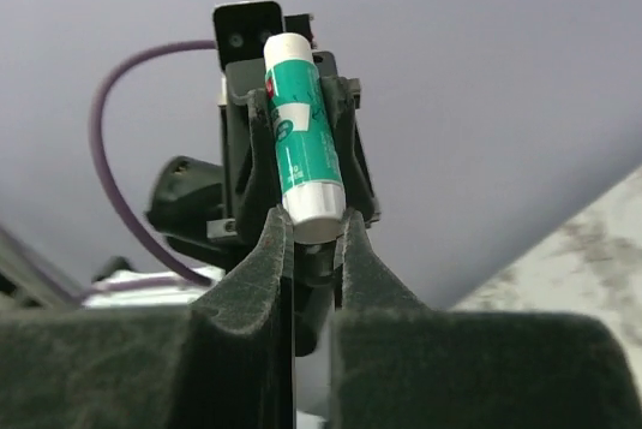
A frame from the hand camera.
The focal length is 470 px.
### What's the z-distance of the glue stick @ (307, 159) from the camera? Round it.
6 inches

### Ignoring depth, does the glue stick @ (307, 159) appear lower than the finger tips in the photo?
no

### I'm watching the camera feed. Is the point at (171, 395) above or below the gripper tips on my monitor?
below

